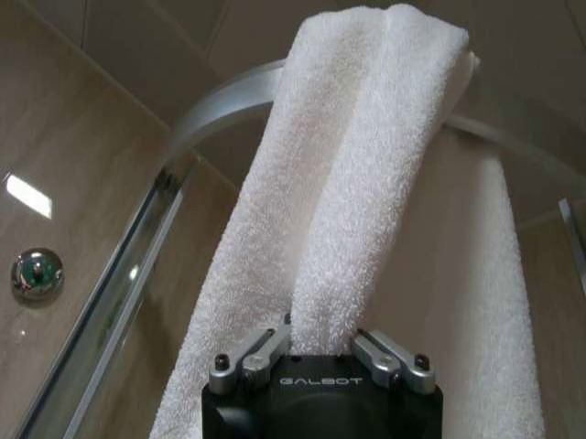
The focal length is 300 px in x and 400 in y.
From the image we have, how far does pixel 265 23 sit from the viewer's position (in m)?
0.689

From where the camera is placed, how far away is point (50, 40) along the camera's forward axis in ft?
2.952

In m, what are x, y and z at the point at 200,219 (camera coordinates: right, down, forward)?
(-0.314, -0.011, 0.971)

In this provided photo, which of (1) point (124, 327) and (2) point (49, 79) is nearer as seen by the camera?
(1) point (124, 327)

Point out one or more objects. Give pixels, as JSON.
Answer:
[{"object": "towel", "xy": [366, 184]}]

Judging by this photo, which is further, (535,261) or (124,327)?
(535,261)

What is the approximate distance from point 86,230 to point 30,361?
264 millimetres

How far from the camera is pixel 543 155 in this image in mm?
312

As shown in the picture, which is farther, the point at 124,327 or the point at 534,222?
the point at 534,222

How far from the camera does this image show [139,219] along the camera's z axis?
47.4 cm

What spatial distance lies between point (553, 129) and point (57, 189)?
3.410ft

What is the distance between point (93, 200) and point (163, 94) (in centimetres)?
30.5

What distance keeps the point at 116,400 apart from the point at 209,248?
389mm

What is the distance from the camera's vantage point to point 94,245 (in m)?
0.812

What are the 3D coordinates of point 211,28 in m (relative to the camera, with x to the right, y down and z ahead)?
(-0.210, -0.360, 0.731)

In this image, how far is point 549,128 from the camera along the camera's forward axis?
0.313 metres

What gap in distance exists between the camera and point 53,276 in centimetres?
73.1

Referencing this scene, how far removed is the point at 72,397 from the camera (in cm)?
35.0
